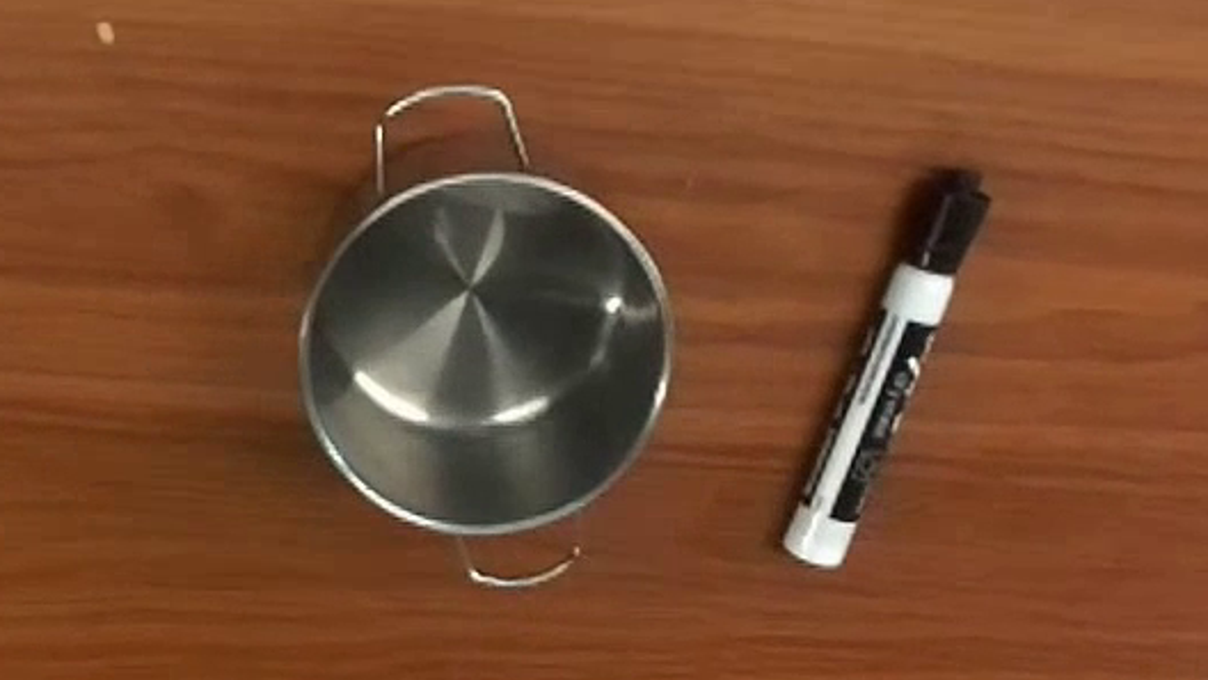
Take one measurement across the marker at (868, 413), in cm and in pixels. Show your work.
Physical size: about 12.3 cm
Edge pixels: (808, 561), (968, 171)
Apparent size = sqrt((968 - 808)^2 + (561 - 171)^2) = 422 px
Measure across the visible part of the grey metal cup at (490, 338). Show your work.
Physical size: about 10.5 cm
Edge pixels: (351, 231), (637, 452)
Apparent size = sqrt((637 - 351)^2 + (452 - 231)^2) = 361 px
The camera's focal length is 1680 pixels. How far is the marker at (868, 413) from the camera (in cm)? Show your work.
Depth = focal length * physical size / apparent size = 1680 * 12.3 / 422 = 49.0 cm
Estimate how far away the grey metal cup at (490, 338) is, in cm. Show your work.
Depth = focal length * physical size / apparent size = 1680 * 10.5 / 361 = 48.9 cm
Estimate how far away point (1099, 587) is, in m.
0.533
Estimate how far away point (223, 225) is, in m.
0.480
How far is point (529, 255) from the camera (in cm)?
48.4
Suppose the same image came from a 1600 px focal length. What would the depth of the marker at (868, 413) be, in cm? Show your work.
Depth = focal length * physical size / apparent size = 1600 * 12.3 / 422 = 46.6 cm
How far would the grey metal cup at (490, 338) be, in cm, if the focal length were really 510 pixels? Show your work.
Depth = focal length * physical size / apparent size = 510 * 10.5 / 361 = 14.8 cm
